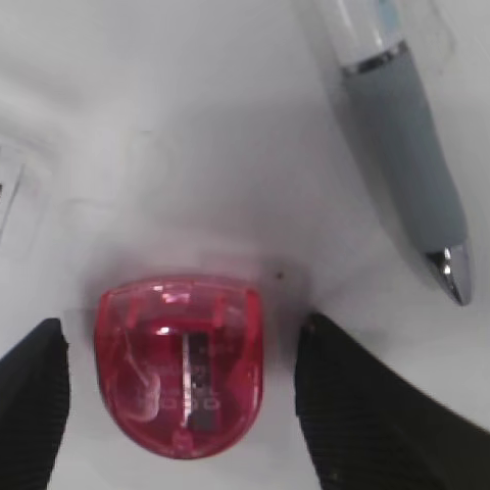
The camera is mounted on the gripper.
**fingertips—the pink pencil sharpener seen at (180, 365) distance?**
0.013 metres

